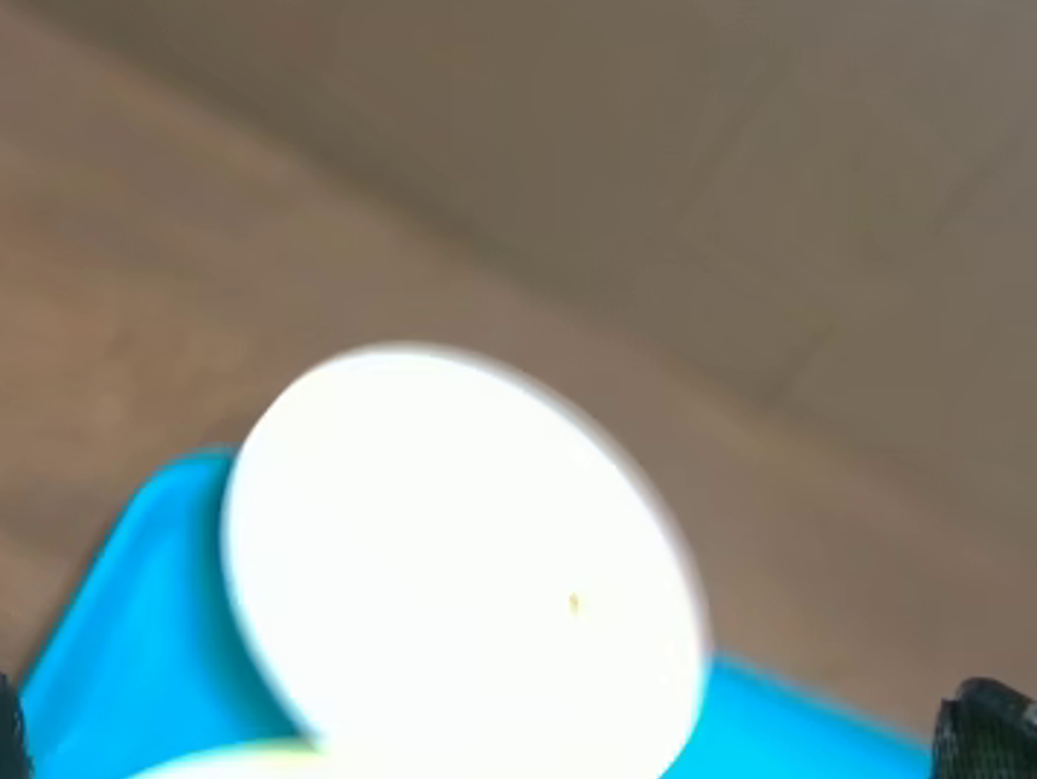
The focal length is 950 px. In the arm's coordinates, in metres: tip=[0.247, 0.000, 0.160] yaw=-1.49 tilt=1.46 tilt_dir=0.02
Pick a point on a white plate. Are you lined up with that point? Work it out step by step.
White plate: at (466, 600)
Spot straight below the gripper: below the picture
Error right in the picture ≈ 0.083 m
Error up in the picture ≈ 0.184 m
Picture right, in the arm's axes = (cos(yaw), sin(yaw)) = (cos(-1.49), sin(-1.49)) = (0.081, -0.997)
Picture up, in the arm's axes = (-sin(yaw), cos(yaw)) = (0.997, 0.081)
Move = error right × picture right + error up × picture up = 0.083 × (0.081, -0.997) + 0.184 × (0.997, 0.081) = (0.190, -0.068) m
Target = tip + move = (0.247, 0.000) + (0.190, -0.068) = (0.437, -0.068) m
Length of the move = √(0.190² + (-0.068)²) = 0.202 m
Lined up (within 0.02 m)? 0.202 ≥ 0.02, so no
